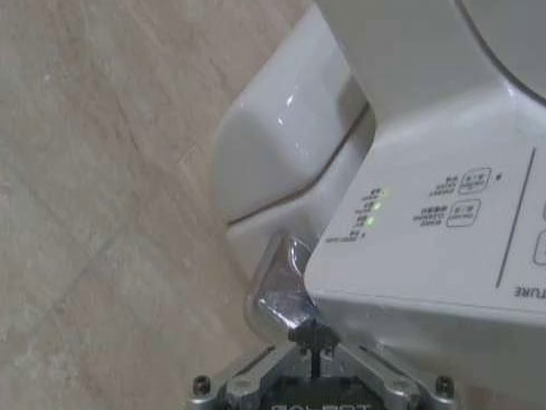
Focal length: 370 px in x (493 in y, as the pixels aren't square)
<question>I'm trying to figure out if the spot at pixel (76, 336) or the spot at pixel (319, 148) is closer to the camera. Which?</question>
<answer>spot at pixel (319, 148)</answer>
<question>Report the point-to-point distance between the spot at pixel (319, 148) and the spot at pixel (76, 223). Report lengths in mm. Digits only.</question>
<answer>223</answer>
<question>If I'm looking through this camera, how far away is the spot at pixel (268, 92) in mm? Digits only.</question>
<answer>249</answer>
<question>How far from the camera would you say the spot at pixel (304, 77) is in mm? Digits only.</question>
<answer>248</answer>
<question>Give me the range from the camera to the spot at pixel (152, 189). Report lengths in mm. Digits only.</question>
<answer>355</answer>
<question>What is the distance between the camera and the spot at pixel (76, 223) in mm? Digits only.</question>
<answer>322</answer>
